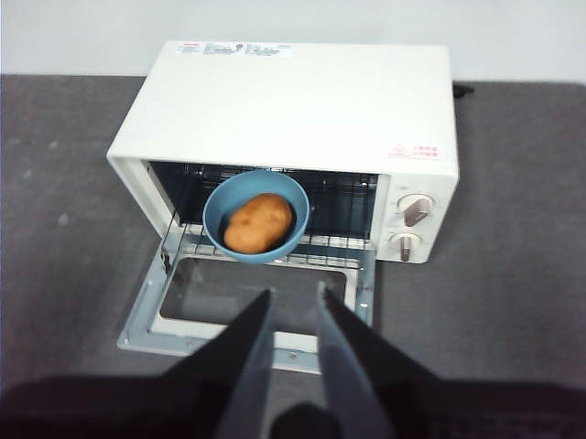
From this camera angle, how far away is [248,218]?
459mm

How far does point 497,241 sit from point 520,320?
117 millimetres

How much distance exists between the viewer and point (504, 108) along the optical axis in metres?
0.747

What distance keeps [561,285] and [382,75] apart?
1.199 feet

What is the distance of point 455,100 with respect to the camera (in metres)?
0.765

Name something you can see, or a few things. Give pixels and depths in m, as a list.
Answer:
- lowered door [146, 334]: 0.486 m
- bowl [219, 206]: 0.491 m
- potato [258, 223]: 0.453 m

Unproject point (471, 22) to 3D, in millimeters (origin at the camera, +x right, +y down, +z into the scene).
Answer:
(279, -321, 677)

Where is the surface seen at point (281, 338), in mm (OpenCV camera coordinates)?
(-23, 148, 506)

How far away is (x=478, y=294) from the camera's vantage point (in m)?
0.549

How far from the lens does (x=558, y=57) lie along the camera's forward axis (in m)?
0.711

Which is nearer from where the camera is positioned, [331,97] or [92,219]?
[331,97]

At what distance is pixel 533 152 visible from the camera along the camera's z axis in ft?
2.252

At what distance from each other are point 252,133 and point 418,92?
19.8 cm

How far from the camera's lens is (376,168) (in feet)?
1.352

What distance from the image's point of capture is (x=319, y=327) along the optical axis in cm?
12.1

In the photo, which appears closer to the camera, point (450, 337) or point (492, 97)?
point (450, 337)

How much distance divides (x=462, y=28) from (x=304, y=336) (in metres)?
0.560

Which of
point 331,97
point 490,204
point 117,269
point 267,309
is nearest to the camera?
point 267,309
